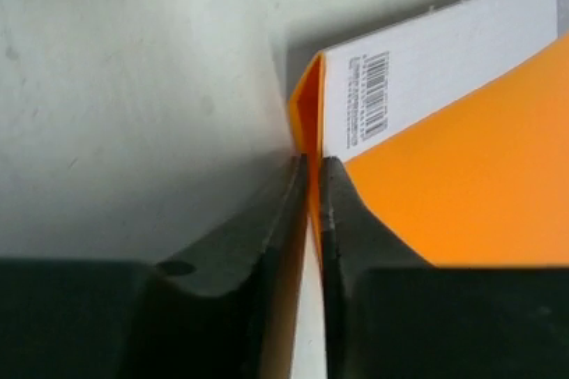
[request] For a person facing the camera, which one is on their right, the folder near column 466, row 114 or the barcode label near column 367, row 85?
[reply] The barcode label
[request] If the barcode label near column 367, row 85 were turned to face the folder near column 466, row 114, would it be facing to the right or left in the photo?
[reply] Right
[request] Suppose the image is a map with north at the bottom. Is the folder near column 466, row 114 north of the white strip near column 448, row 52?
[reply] Yes
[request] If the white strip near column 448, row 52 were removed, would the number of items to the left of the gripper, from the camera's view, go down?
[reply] No
